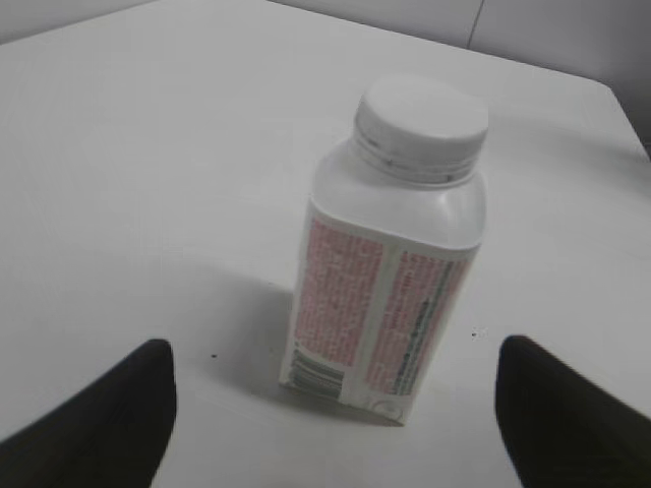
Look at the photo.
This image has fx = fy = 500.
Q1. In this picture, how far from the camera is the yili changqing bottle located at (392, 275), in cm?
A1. 15.1 cm

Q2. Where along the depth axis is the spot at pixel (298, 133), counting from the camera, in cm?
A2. 37.7 cm

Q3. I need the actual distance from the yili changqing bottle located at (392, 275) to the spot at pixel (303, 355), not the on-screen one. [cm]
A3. 5.6 cm

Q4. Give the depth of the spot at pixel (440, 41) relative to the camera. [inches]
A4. 24.1 in

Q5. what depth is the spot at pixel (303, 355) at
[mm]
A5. 186 mm

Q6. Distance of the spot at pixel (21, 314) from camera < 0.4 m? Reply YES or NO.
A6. YES

